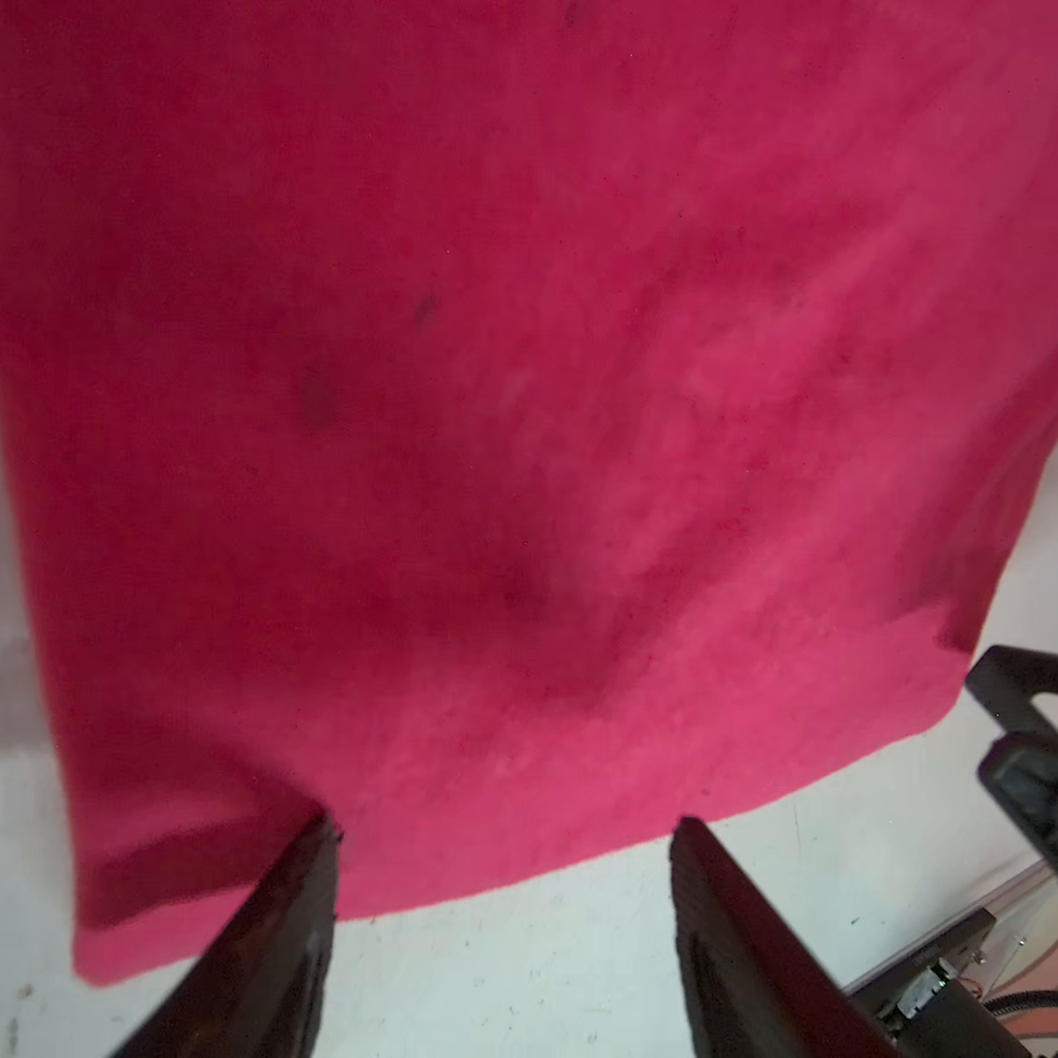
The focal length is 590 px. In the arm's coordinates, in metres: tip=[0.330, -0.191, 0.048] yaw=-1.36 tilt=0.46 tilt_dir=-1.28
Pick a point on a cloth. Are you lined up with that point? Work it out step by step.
Cloth: pixel (637, 207)
Spot straight below the gripper: (415, 708)
Error right in the picture ≈ 0.026 m
Error up in the picture ≈ 0.088 m
Picture right, in the arm's axes = (cos(yaw), sin(yaw)) = (cos(-1.36), sin(-1.36)) = (0.209, -0.978)
Picture up, in the arm's axes = (-sin(yaw), cos(yaw)) = (0.978, 0.209)
Move = error right × picture right + error up × picture up = 0.026 × (0.209, -0.978) + 0.088 × (0.978, 0.209) = (0.091, -0.007) m
Target = tip + move = (0.330, -0.191) + (0.091, -0.007) = (0.421, -0.198) m
Length of the move = √(0.091² + (-0.007)²) = 0.091 m
Lined up (within 0.02 m)? 0.091 ≥ 0.02, so no
